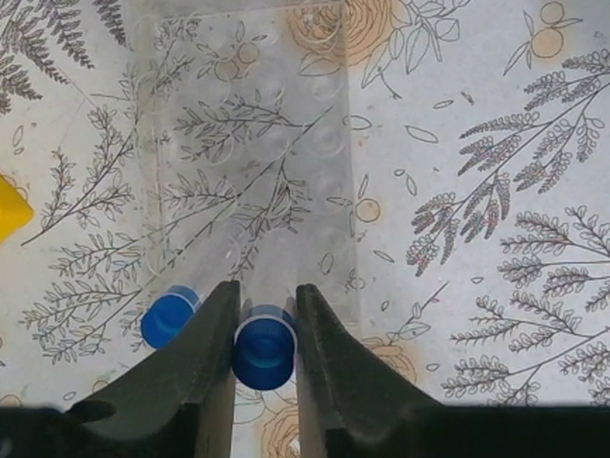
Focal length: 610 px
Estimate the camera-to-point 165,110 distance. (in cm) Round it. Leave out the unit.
24
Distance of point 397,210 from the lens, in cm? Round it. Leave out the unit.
23
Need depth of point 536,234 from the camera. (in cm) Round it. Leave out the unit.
23
